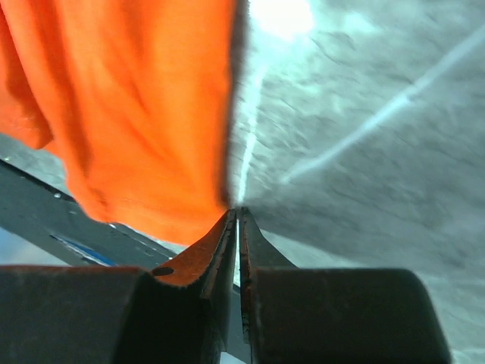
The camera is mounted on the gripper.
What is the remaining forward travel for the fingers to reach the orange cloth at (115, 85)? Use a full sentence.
To be level with the orange cloth at (115, 85), the gripper must still advance 0.028 m.
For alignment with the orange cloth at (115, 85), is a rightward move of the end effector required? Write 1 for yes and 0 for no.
0
